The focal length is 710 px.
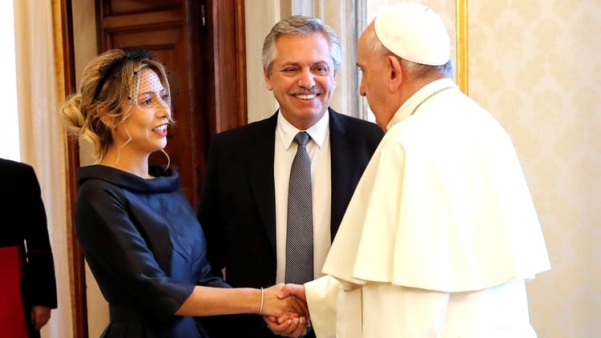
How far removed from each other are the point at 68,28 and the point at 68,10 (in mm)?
125

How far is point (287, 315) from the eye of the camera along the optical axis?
259cm

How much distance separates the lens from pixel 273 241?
104 inches

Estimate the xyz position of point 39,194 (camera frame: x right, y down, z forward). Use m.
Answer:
(-1.30, 0.13, 3.54)

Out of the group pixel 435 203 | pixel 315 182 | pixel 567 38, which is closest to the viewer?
pixel 435 203

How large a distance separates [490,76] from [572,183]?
0.71 metres

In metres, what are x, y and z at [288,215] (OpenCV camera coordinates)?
(-0.04, 0.17, 2.68)

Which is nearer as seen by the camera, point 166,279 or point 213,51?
point 166,279

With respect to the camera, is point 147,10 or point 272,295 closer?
point 272,295

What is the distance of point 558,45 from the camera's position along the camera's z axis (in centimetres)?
371

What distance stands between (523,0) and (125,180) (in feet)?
8.11

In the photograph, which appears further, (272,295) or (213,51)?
(213,51)

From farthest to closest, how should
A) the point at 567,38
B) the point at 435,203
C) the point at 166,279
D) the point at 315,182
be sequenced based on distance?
the point at 567,38 → the point at 315,182 → the point at 166,279 → the point at 435,203

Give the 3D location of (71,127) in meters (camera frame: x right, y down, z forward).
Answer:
(-0.79, -0.14, 2.47)

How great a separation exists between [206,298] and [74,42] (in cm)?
293

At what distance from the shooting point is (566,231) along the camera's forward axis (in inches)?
146

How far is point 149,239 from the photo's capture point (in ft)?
7.58

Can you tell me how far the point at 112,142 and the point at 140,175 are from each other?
15 cm

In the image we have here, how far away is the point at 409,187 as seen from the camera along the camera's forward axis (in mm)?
1833

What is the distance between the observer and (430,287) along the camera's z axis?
178 cm

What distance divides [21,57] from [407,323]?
11.9 feet

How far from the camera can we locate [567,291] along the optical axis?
12.2 feet

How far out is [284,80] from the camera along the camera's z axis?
2773mm
